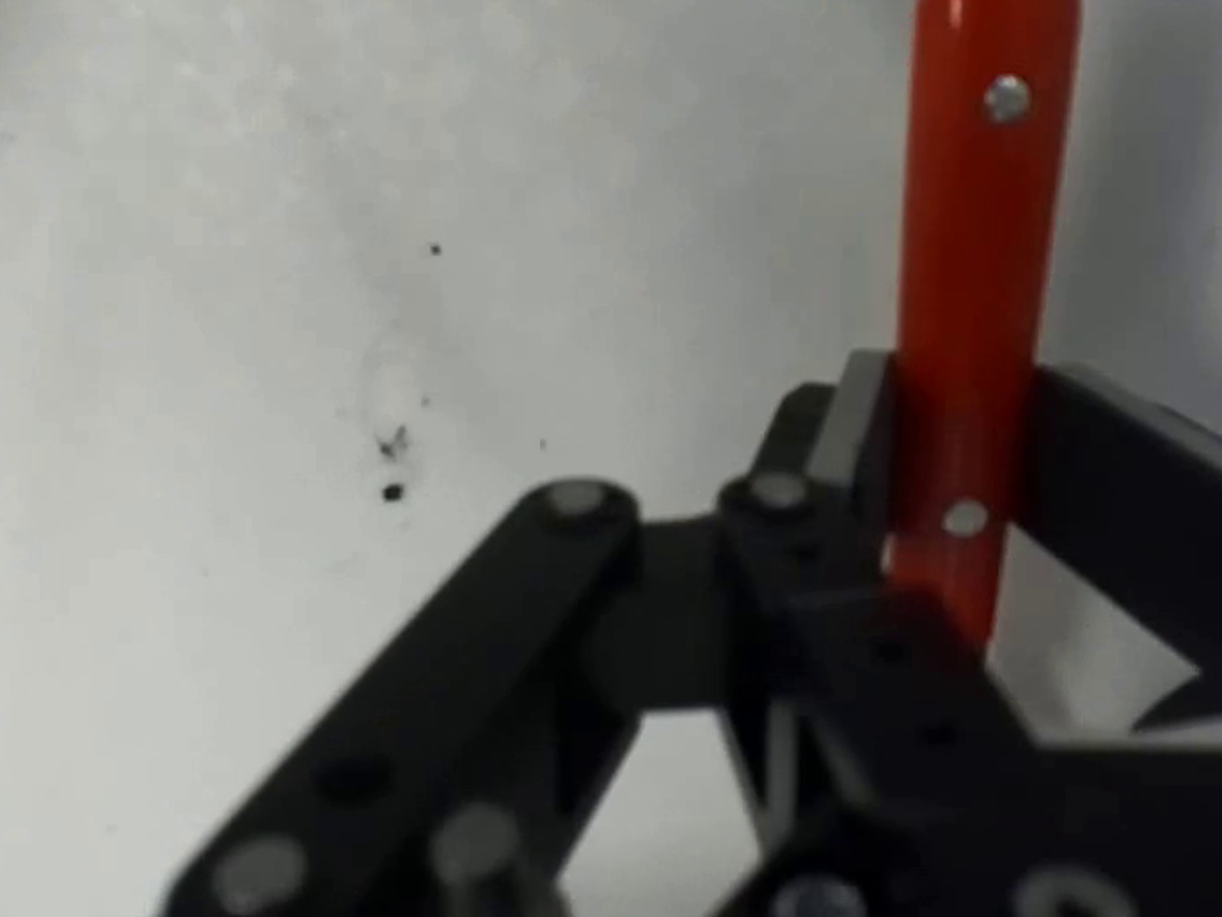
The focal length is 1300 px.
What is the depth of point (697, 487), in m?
0.199
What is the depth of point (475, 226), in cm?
19.6
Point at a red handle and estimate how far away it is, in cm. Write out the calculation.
Position in the image: (993, 45)
Edges: (903, 279), (1043, 294)
Span in the image = √((1043 - 903)² + (294 - 279)²) = 141 px
True span ≈ 1.6 cm
Distance = focal length · true span / span in the image = 1300 · 1.6 / 141 = 14.8 cm
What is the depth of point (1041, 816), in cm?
7.9
